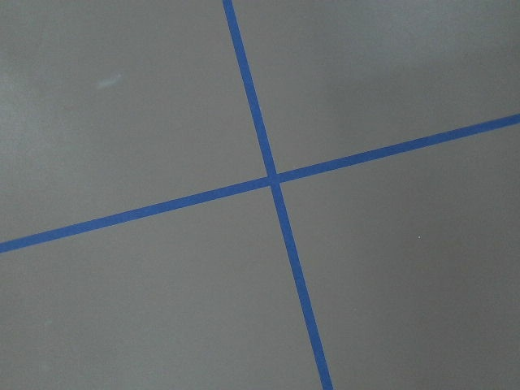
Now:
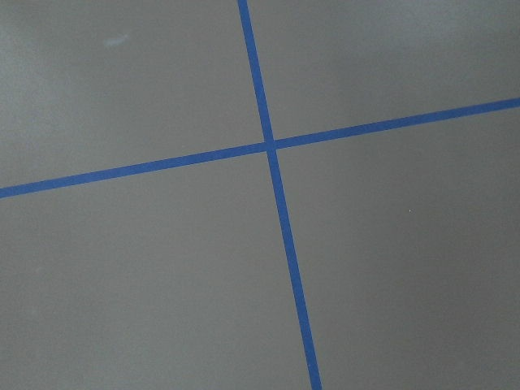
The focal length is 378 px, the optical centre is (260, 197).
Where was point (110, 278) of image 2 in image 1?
[120, 326]
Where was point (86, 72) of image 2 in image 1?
[80, 117]
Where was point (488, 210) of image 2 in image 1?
[498, 231]
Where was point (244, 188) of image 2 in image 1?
[250, 225]
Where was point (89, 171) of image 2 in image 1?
[91, 219]
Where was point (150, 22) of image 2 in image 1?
[142, 60]
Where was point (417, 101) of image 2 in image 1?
[419, 124]
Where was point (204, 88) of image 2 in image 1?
[202, 125]
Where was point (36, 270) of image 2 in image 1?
[44, 324]
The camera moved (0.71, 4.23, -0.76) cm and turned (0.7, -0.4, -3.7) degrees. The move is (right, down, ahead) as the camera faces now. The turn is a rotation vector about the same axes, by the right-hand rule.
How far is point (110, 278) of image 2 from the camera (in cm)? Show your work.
Match in image 1: (120, 326)
Lens distortion: small
With the camera's turn undone = (120, 326) rotated by (-0.7, 0.4, 3.7) degrees = (114, 322)
Shift in y = 322 - 278 = 44 px
Pixels from centre = 322 - 197 = 125 px
Depth = (focal length × move down - pixels from centre × move ahead) / shift = (378 × 4.23 - 125 × (-0.76)) / 44 = (1598.94 - (-95)) / 44 = 1693.94 / 44 = 38.5 cm
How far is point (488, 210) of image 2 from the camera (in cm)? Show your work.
Match in image 1: (498, 231)
Lens distortion: small
With the camera's turn undone = (498, 231) rotated by (-0.7, 0.4, 3.7) degrees = (499, 251)
Shift in y = 251 - 210 = 41 px
Pixels from centre = 251 - 197 = 54 px
Depth = (focal length × move down - pixels from centre × move ahead) / shift = (378 × 4.23 - 54 × (-0.76)) / 41 = (1598.94 - (-41.04)) / 41 = 1639.98 / 41 = 40.0 cm
